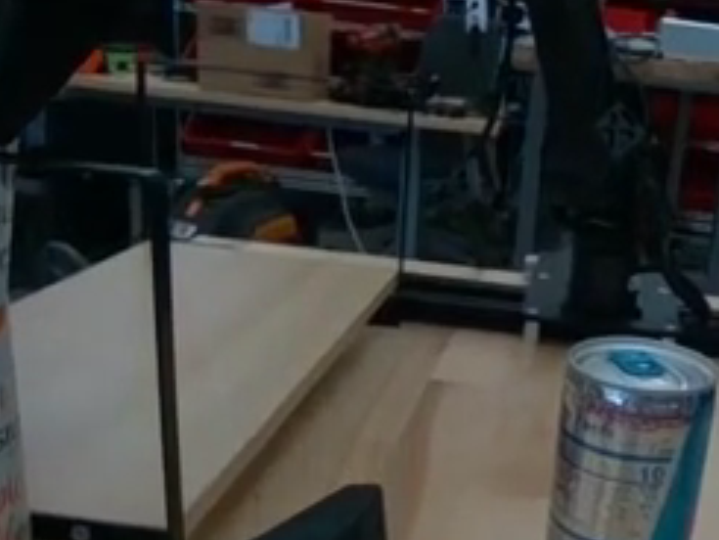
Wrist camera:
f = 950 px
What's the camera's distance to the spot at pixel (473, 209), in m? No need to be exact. About 3.36 m.
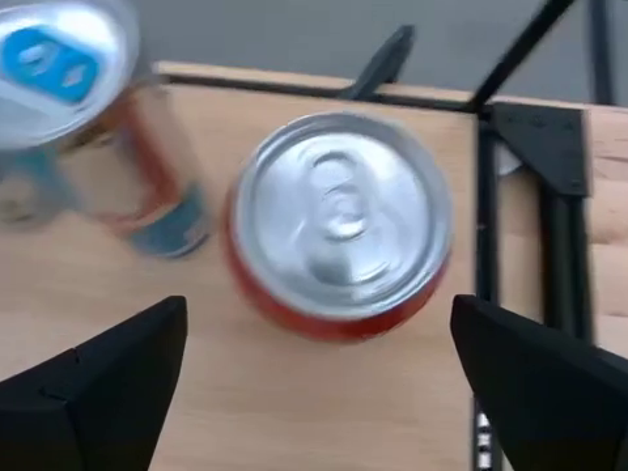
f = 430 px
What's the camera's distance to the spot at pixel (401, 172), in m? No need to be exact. About 0.11 m.
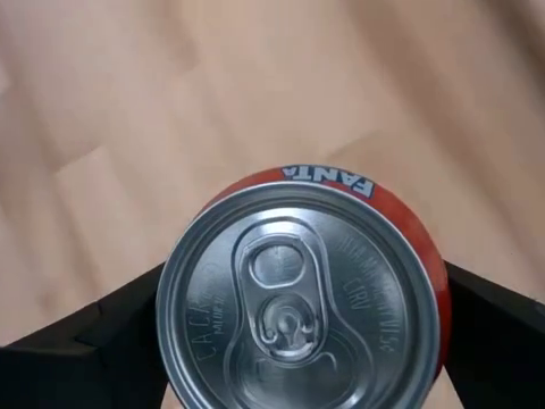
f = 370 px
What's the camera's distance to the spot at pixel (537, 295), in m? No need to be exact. About 0.23 m.
